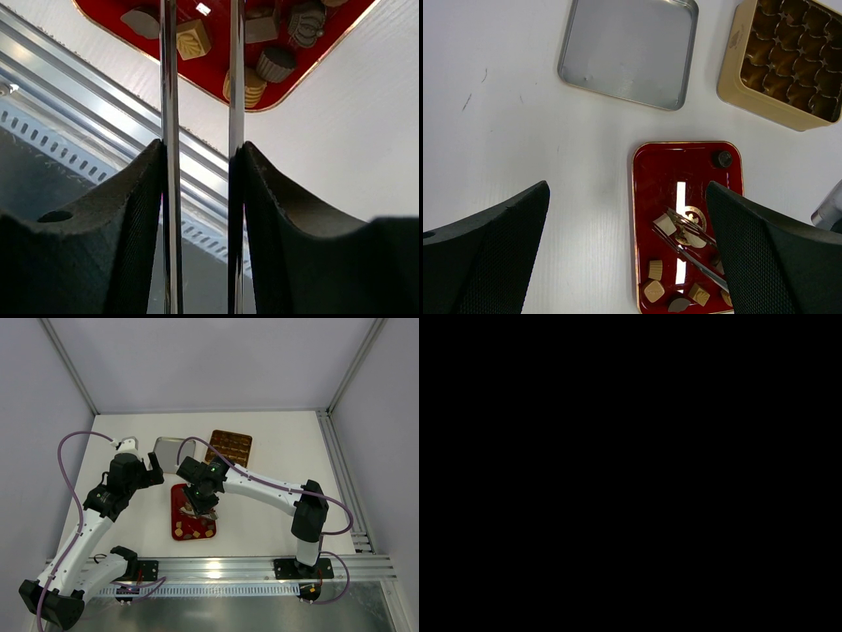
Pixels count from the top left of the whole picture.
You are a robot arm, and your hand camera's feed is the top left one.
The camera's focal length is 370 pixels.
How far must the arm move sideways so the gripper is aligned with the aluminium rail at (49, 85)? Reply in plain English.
Compared with the fingertips, the aluminium rail at (49, 85) sits off to the side by 13.7 centimetres to the left.
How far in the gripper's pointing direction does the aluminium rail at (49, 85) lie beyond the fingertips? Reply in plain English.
The aluminium rail at (49, 85) lies ahead of the gripper tips, along the gripper axis, by 13.3 centimetres.
